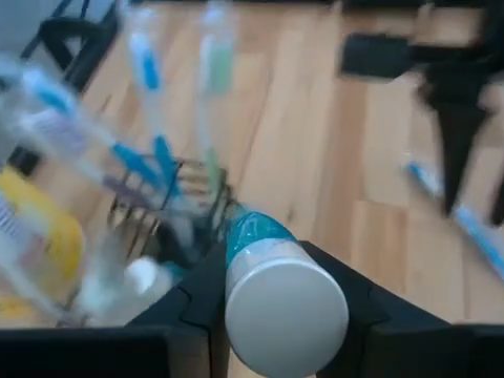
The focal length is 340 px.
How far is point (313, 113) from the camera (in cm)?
37.5
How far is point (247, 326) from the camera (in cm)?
6.4
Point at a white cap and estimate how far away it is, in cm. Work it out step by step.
Location: (288, 314)
Opposite edges: (226, 318), (348, 318)
Size in the image = 348 - 226 = 122 px
Physical size ~ 2.3 cm
Depth = focal length * physical size / size in the image = 340 * 2.3 / 122 = 6.4 cm
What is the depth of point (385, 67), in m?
0.167
